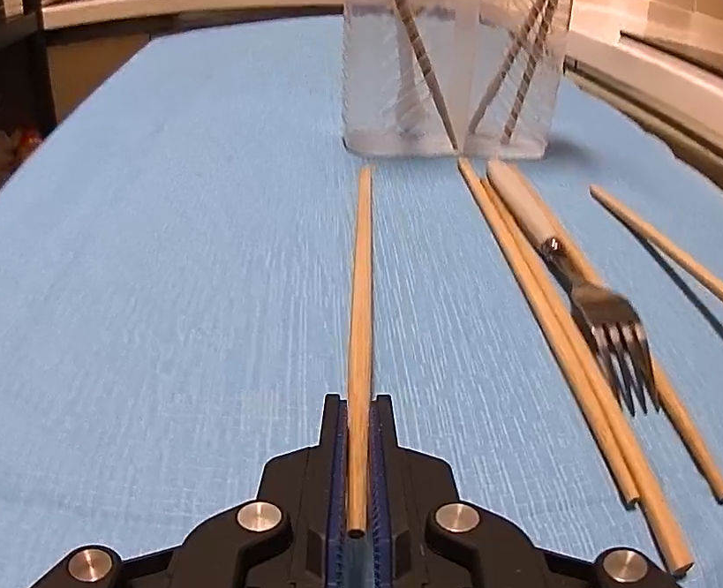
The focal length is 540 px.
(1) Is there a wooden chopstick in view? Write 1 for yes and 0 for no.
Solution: 1
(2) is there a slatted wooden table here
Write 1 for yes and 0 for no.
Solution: 0
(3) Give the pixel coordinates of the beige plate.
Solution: Not in view
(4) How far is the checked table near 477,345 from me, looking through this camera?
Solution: Can't see any checked table
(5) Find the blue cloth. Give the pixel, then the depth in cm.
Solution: 147,319, 19.6 cm
